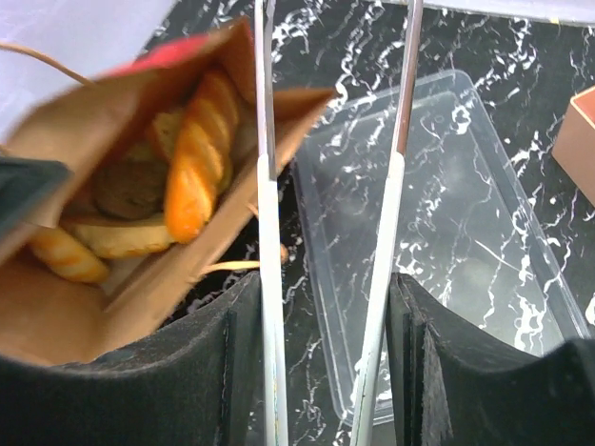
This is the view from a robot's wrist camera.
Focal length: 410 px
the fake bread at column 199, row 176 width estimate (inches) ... 1.9
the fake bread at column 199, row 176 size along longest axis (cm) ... 15.0
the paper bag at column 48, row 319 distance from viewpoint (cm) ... 33.4
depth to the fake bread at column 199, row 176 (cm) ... 34.9
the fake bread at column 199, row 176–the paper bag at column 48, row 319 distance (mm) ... 169
